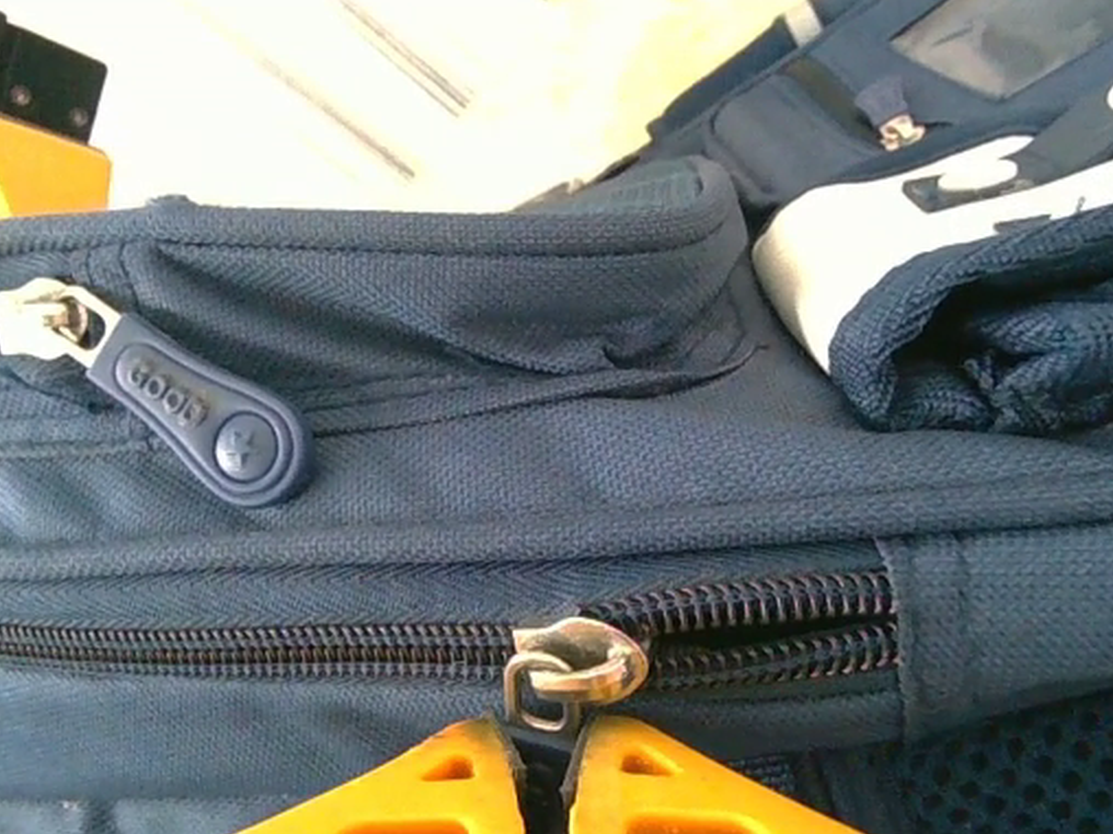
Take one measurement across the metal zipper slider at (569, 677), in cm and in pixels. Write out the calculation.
Real size ≈ 1.6 cm
Opposite edges: (505, 677), (645, 677)
Size in the image = 645 - 505 = 140 px
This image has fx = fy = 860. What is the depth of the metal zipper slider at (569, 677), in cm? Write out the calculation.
Depth = focal length × real size / size in the image = 860 × 1.6 / 140 = 9.8 cm
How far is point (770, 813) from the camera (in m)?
0.071
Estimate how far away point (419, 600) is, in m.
0.108
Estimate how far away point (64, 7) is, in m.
0.585
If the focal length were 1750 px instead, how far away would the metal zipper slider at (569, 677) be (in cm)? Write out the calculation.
Depth = focal length × real size / size in the image = 1750 × 1.6 / 140 = 20.0 cm
